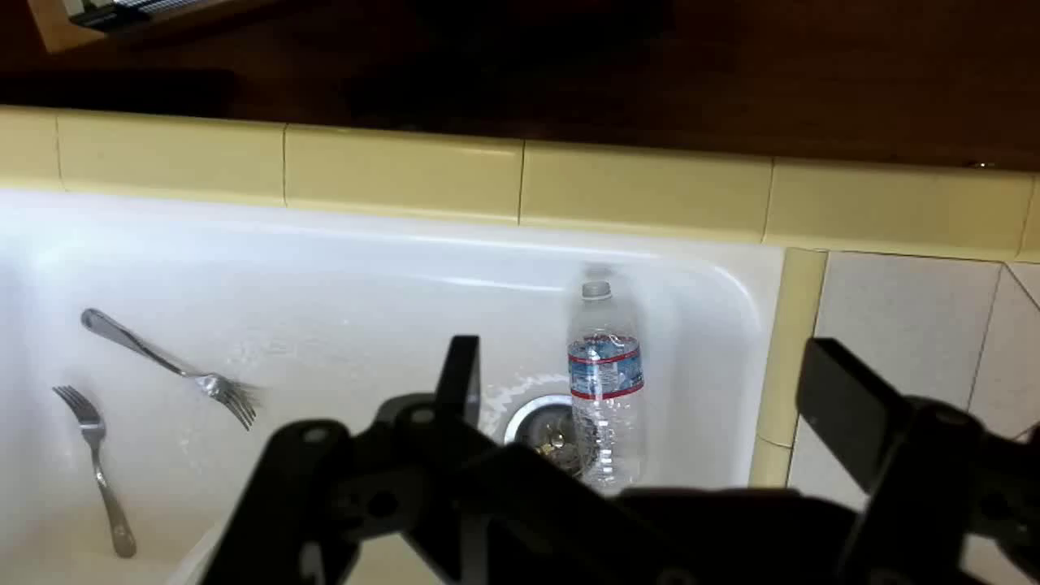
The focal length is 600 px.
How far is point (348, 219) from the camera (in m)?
0.409
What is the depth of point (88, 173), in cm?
40.2
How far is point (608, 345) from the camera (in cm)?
55.3
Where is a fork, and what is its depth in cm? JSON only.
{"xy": [92, 425], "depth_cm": 63.8}
